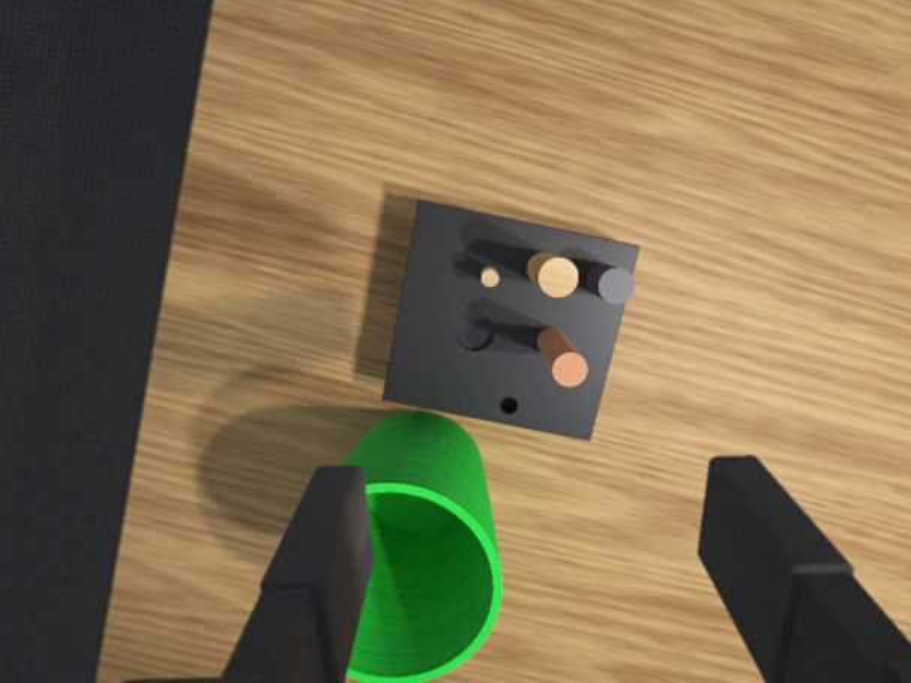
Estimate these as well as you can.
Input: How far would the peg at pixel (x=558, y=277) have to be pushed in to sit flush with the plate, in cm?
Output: 4.8 centimetres
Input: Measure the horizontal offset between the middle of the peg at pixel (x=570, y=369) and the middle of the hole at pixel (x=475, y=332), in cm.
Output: 3.6 centimetres
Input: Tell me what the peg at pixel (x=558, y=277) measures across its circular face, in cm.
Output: 1.5 centimetres
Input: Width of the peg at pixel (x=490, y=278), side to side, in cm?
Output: 0.7 centimetres
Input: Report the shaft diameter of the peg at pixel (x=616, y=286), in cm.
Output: 1.5 centimetres
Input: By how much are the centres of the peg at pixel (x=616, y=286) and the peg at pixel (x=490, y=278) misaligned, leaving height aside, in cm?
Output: 5.3 centimetres
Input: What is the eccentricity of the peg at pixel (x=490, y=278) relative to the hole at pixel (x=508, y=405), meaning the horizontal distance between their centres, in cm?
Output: 6.4 centimetres
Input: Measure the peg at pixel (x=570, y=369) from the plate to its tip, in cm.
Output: 5.2 centimetres
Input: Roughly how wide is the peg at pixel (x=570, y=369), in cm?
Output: 1.3 centimetres
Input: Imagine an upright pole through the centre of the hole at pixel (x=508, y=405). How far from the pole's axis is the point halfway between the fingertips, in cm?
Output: 2.6 centimetres
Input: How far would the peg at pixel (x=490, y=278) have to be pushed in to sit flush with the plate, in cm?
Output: 2.1 centimetres
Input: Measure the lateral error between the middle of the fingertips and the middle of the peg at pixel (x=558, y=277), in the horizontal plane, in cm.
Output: 4.4 centimetres
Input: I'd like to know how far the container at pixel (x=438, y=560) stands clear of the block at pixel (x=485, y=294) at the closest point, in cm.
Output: 1.0 centimetres
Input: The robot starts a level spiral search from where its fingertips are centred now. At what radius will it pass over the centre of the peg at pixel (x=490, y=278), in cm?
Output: 3.8 centimetres
